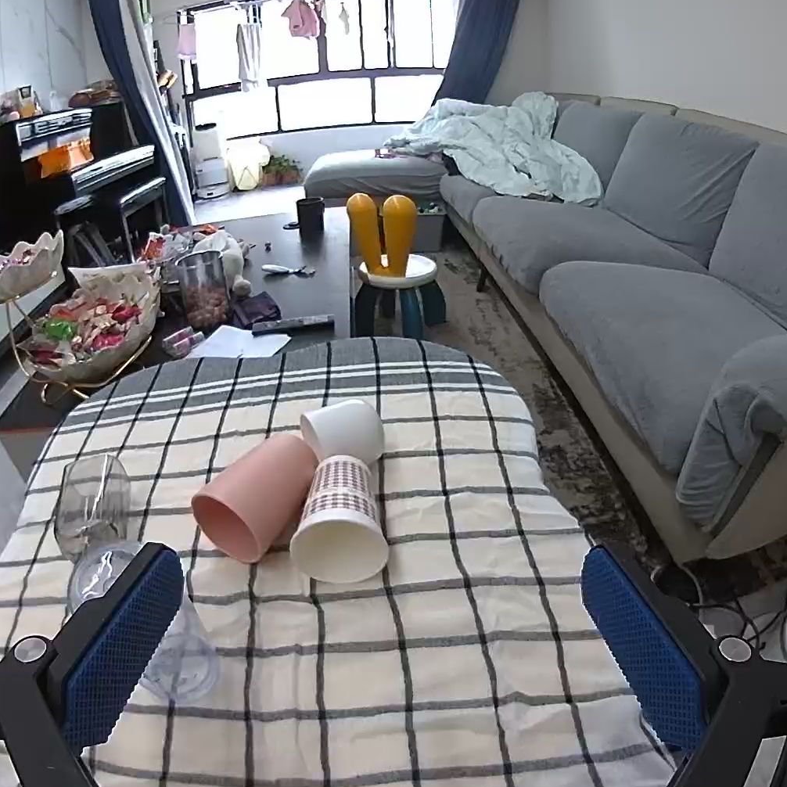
Question: What's the actual width across the pink cup at [259, 490], in cm? Return JSON.
Answer: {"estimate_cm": 6.7}

Question: Can you estimate how far the pink cup at [259, 490] is from the white cup at [350, 426], in cm? Return JSON.
Answer: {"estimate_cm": 10.5}

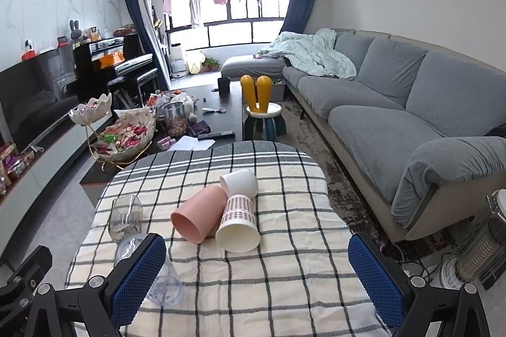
Question: What's the actual width across the paper cup at [238, 235], in cm? Return JSON.
Answer: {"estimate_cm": 6.2}

Question: Can you estimate how far the pink cup at [195, 219] is from the paper cup at [238, 235], in cm? Return JSON.
Answer: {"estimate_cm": 7.7}

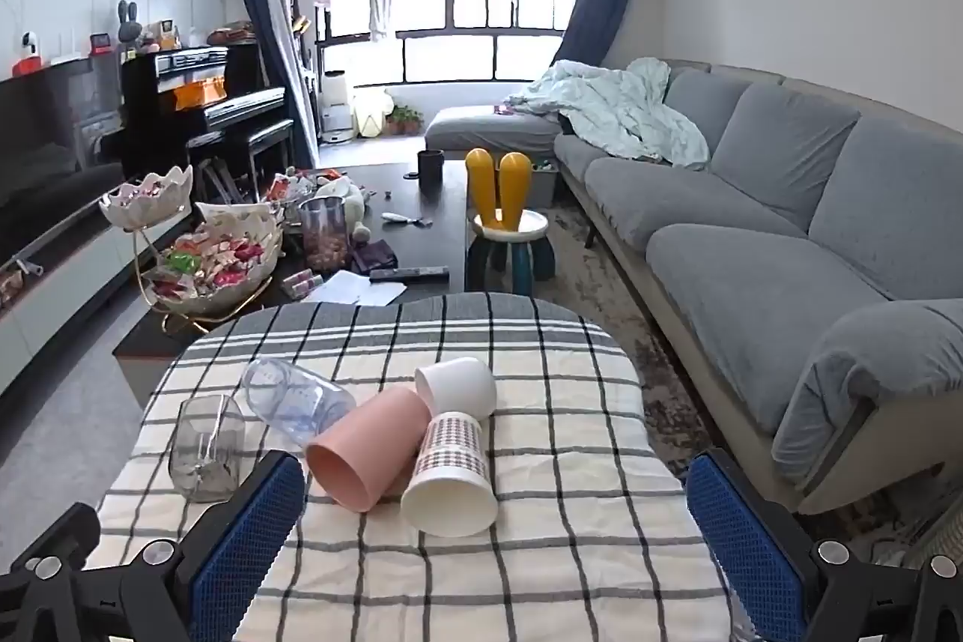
Question: Can you estimate how far the white cup at [460, 383] is from the pink cup at [369, 447], in cm? Return JSON.
Answer: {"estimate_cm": 10.7}

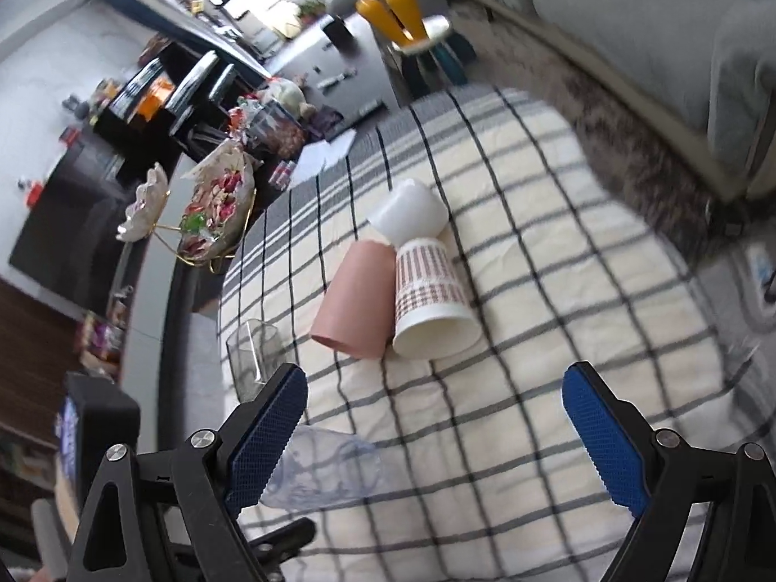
Question: Can you estimate how far the paper cup at [436, 325] is from the white cup at [412, 213], in cm? Return JSON.
Answer: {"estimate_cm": 11.2}

